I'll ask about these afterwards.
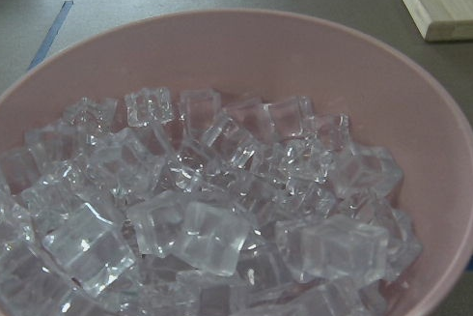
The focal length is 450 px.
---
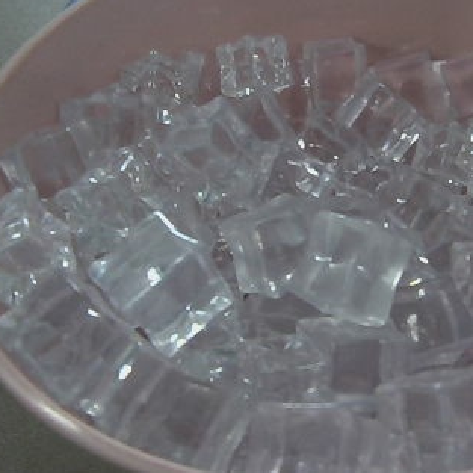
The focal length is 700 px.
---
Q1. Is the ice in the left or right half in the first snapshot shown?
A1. left

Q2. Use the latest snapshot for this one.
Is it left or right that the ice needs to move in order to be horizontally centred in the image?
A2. left

